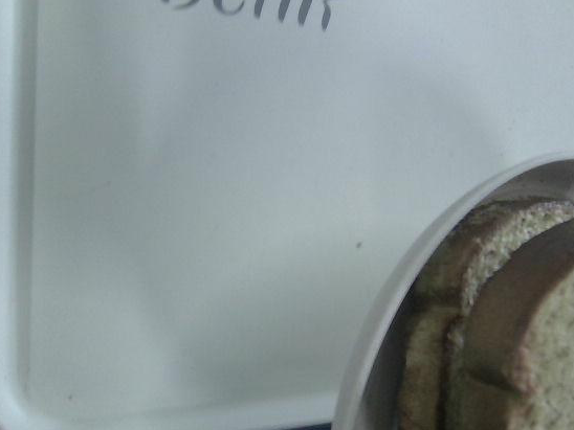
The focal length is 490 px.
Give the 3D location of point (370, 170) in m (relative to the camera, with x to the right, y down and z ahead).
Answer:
(0.041, -0.022, 0.237)

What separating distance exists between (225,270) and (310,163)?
0.205 feet

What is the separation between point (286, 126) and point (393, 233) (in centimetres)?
7.6

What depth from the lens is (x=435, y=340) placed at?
5.61 inches

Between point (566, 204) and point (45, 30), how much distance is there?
0.200m

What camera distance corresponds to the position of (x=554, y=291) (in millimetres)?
121

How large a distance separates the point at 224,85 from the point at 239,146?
0.027 meters

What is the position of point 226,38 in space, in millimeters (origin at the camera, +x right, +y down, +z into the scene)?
(-26, -76, 211)

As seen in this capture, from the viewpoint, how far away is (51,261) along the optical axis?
0.192 metres

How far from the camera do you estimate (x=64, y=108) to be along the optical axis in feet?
0.628

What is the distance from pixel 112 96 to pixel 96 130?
0.59 inches

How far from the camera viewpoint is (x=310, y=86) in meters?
0.224

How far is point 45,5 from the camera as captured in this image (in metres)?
0.188

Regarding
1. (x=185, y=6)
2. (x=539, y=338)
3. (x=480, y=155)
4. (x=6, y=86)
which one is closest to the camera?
(x=539, y=338)

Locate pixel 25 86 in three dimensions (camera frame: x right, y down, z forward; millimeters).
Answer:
(-99, -49, 186)

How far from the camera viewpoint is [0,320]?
0.186m

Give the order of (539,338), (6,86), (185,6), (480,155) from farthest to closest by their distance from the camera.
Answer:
(480,155) → (185,6) → (6,86) → (539,338)

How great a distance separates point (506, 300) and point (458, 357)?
2.2 cm

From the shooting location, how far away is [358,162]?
0.770 feet

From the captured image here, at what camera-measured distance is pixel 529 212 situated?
155 mm

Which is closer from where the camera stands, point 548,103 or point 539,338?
point 539,338

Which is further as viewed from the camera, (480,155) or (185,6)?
(480,155)

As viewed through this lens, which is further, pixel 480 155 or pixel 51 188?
pixel 480 155
